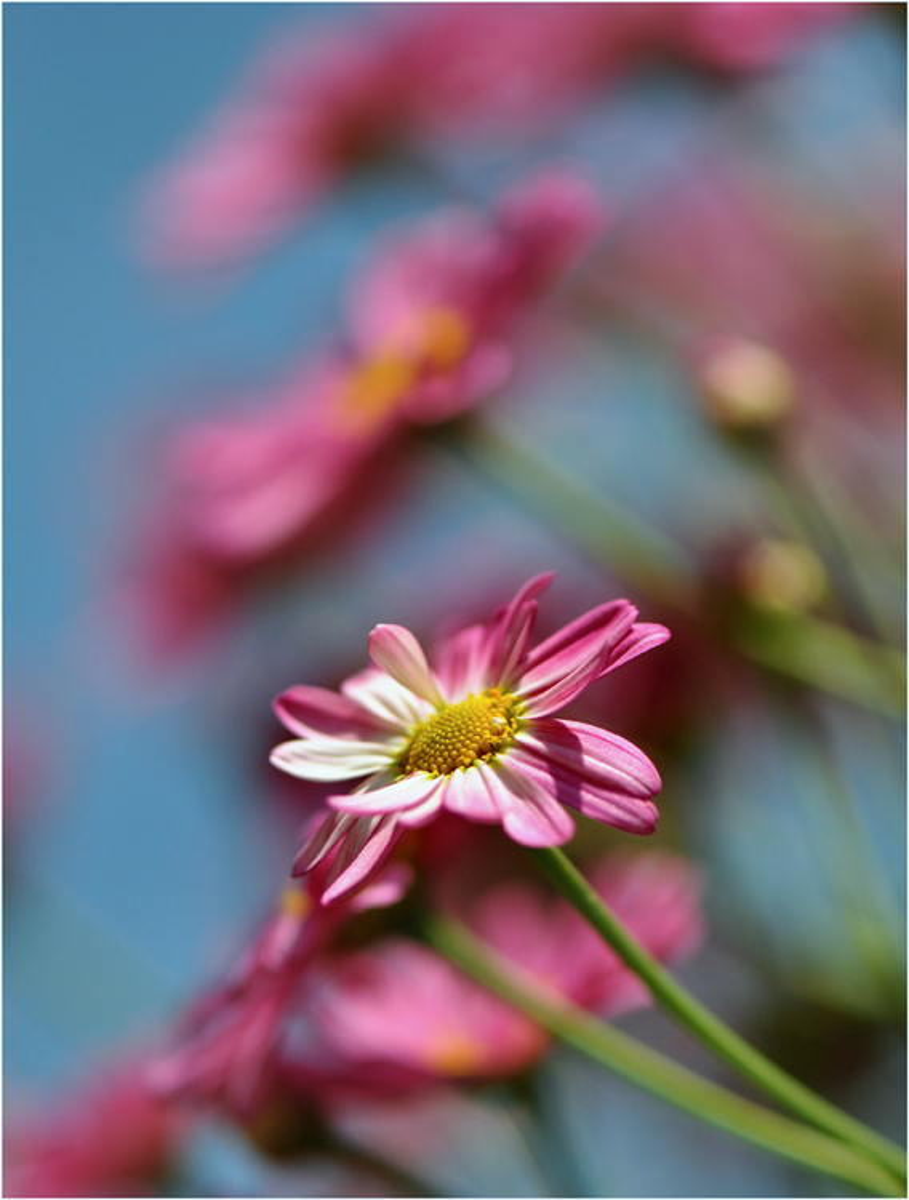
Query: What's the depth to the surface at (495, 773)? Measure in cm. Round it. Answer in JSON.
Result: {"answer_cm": 17}
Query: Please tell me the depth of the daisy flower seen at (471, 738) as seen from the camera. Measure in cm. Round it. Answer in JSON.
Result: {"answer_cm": 17}
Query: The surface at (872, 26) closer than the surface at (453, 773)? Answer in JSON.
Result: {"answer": false}
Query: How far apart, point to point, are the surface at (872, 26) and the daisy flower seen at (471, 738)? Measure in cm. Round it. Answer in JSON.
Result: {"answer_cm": 13}
